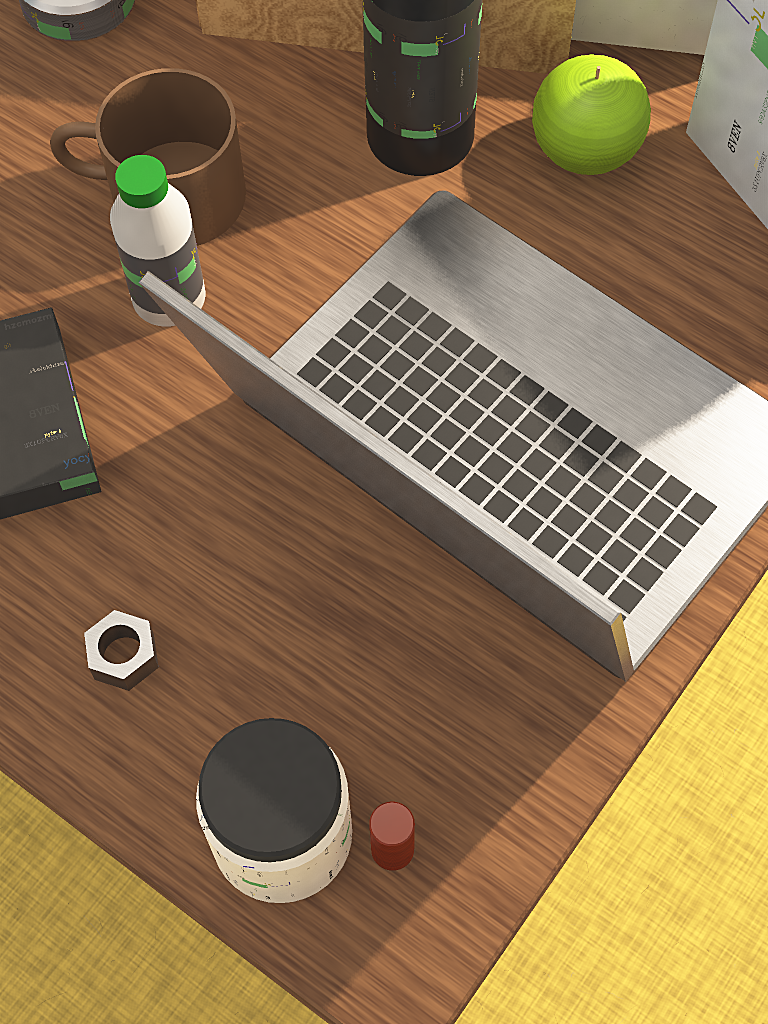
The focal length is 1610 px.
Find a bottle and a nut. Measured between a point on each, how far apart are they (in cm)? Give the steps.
Bottle: pixel (154, 236), depth ~ 98.1 cm
Nut: pixel (113, 632), depth ~ 95.6 cm
Gap in the image plane ~ 24.1 cm
Depth gap = 98.1 - 95.6 = 2.5 cm
Distance = sqrt(gap in the image plane**2 + depth gap**2) = sqrt(24.1**2 + 2.5**2) = 24.2 cm
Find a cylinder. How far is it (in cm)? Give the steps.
Pixel: (392, 835)
Opposite edges: (370, 836), (414, 836)
Size in the image = 414 - 370 = 44 px
Physical size ~ 2.3 cm
Distance from the camera = focal length * physical size / size in the image = 1610 * 2.3 / 44 = 84.2 cm
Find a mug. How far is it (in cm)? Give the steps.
Pixel: (172, 134)
Opposite edges: (99, 108), (244, 182)
Size in the image = sqrt((244 - 99)**2 + (182 - 108)**2) = 163 px
Physical size ~ 10.7 cm
Distance from the camera = focal length * physical size / size in the image = 1610 * 10.7 / 163 = 105.7 cm
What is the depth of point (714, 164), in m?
1.12
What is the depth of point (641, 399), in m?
1.02
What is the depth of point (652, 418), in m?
1.02
